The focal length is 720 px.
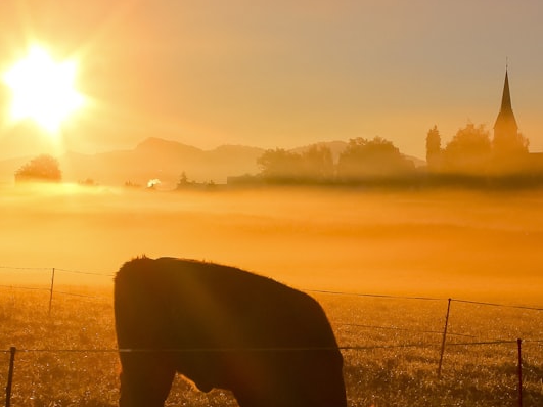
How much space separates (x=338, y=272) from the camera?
61655mm

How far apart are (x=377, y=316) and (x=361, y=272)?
32782mm

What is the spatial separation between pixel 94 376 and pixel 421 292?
104 feet

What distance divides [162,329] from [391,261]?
63717 mm

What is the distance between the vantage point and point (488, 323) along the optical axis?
26.7 meters

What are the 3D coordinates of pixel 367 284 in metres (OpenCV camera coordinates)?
(6.72, 5.70, 49.76)

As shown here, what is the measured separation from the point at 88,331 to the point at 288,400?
501 inches

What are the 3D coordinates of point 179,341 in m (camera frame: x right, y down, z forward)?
(-1.15, 1.74, 9.01)

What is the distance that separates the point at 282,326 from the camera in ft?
28.8

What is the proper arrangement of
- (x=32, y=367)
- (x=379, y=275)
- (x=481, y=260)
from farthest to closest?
(x=481, y=260)
(x=379, y=275)
(x=32, y=367)

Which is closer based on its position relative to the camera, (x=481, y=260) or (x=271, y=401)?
(x=271, y=401)

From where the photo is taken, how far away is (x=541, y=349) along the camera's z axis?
19599 millimetres

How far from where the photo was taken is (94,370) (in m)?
14.2

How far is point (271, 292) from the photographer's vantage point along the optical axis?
9.14m

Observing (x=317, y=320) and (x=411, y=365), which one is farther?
(x=411, y=365)

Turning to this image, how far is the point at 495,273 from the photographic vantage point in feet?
207

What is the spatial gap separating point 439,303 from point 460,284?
49.5 feet

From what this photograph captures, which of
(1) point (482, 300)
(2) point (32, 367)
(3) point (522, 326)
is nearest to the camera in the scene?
(2) point (32, 367)

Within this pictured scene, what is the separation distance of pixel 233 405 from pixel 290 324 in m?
3.80

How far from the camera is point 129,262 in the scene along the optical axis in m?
9.57

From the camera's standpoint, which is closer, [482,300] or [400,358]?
[400,358]

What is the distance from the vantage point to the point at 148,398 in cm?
872

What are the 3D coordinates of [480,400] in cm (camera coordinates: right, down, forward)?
(374, 352, 1256)
